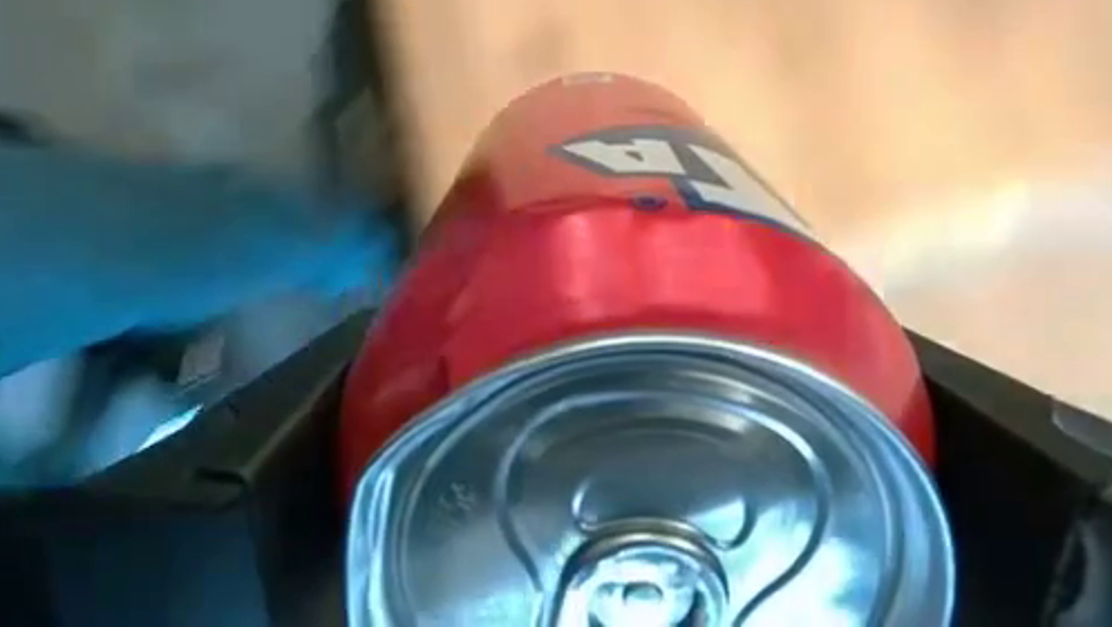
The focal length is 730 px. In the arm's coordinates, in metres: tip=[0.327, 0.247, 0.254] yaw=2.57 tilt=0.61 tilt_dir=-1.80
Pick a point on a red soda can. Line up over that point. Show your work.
Red soda can: pixel (641, 301)
Where the gripper would land: (630, 348)
Gap right in the picture ≈ 0.006 m
Gap up in the picture ≈ 0.003 m
Picture right, in the arm's axes = (cos(yaw), sin(yaw)) = (cos(2.57), sin(2.57)) = (-0.841, 0.541)
Picture up, in the arm's axes = (-sin(yaw), cos(yaw)) = (-0.541, -0.841)
Move = gap right * picture right + gap up * picture up = 0.006 * (-0.841, 0.541) + 0.003 * (-0.541, -0.841) = (-0.007, 0.001) m
New position = tip + move = (0.327, 0.247) + (-0.007, 0.001) = (0.320, 0.248) m
Distance to move = sqrt((-0.007)^2 + 0.001^2) = 0.007 m
Lined up before moving (within 0.02 m)? 0.007 < 0.02, so yes
